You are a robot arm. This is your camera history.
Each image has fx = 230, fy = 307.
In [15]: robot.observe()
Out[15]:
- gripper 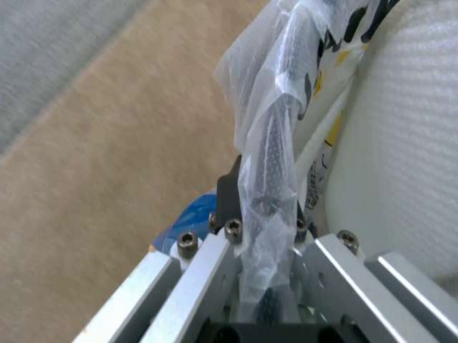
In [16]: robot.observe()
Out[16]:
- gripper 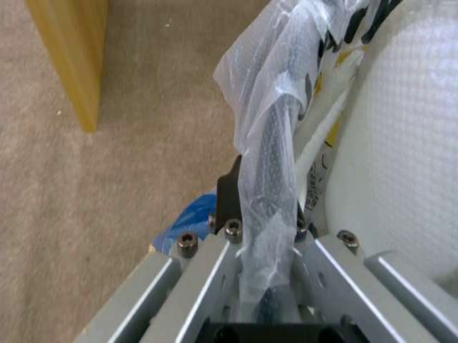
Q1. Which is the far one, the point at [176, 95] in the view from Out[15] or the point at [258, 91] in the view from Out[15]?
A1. point at [176, 95] in the view from Out[15]

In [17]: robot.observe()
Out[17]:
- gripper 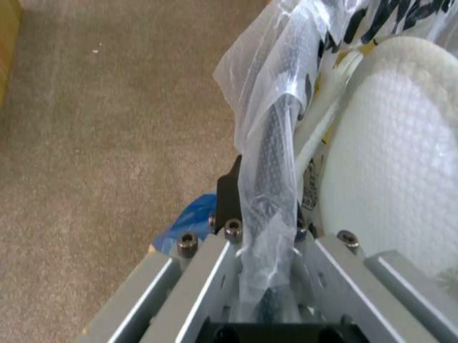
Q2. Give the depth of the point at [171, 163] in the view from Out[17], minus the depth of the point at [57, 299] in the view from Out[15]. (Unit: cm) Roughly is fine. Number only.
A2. 15

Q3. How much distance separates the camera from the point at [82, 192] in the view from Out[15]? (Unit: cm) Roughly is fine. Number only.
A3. 39

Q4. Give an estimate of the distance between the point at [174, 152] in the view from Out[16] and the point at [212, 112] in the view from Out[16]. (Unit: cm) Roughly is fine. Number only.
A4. 13

